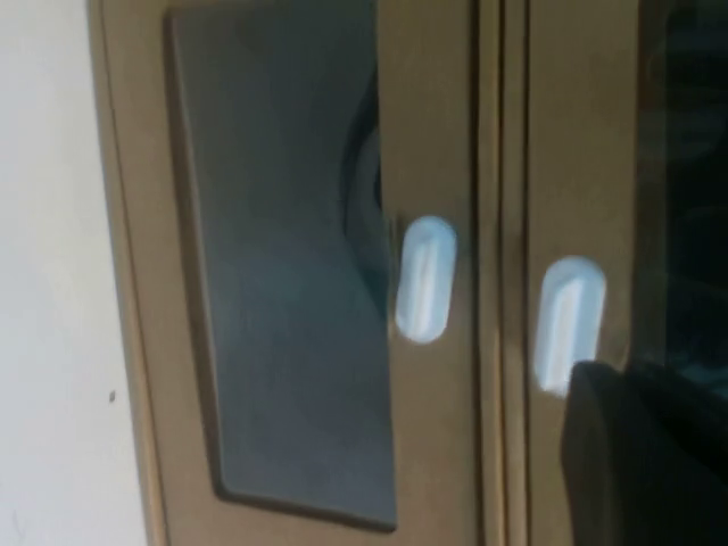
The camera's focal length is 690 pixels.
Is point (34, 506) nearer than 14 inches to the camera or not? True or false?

True.

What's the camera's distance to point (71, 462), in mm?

245 millimetres.

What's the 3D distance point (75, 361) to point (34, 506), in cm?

5.0 centimetres.

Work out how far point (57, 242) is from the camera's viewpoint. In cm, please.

23.5 centimetres.

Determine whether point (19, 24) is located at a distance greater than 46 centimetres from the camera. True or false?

False.

